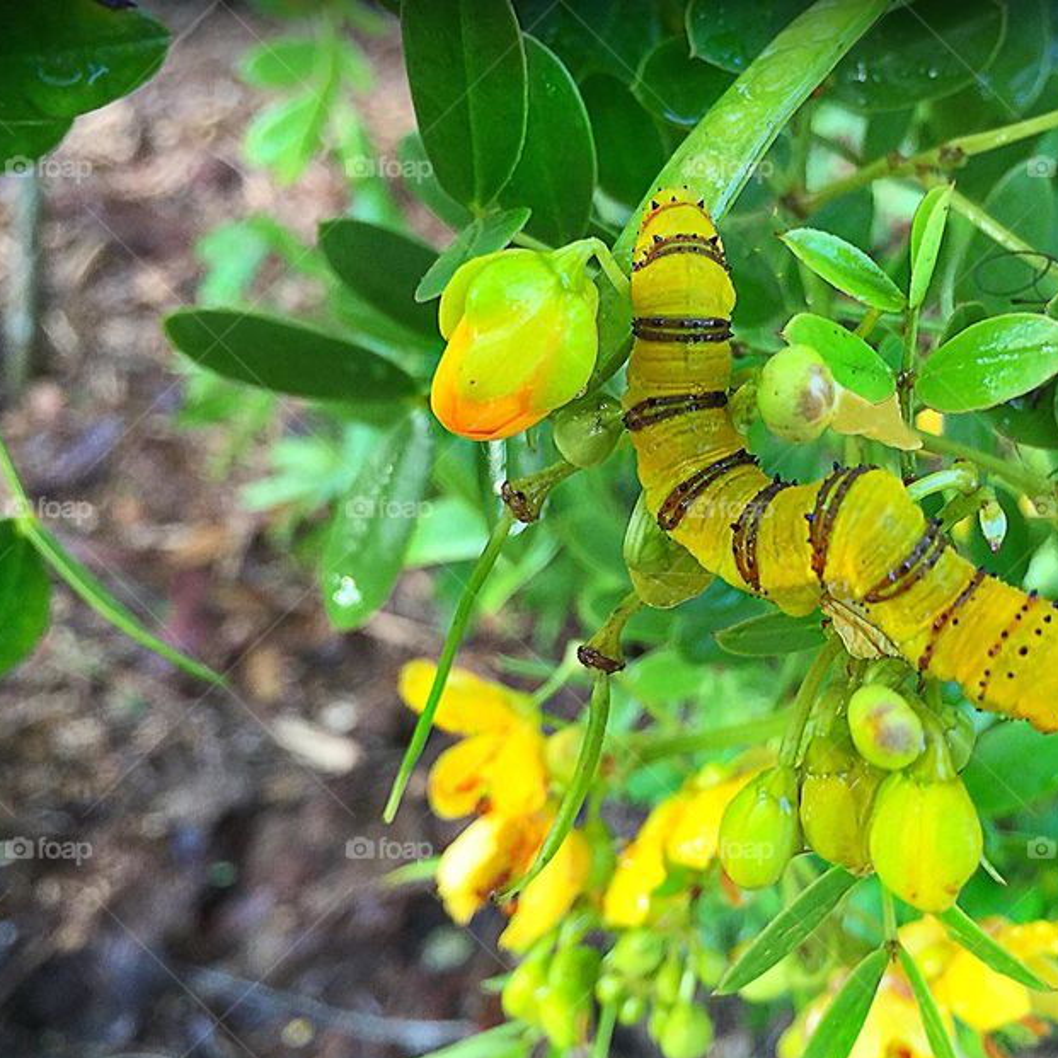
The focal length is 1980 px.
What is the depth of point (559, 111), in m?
0.12
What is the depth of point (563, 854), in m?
0.14
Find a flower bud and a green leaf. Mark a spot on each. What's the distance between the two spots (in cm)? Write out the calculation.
Flower bud: at (513, 341), depth ~ 10.0 cm
Green leaf: at (287, 358), depth ~ 14.4 cm
Difference in the image plane ~ 2.1 cm
Depth difference = 14.4 - 10.0 = 4.4 cm
Straight-line distance = sqrt(difference in the image plane**2 + depth difference**2) = sqrt(2.1**2 + 4.4**2) = 4.9 cm
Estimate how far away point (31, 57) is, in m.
0.12
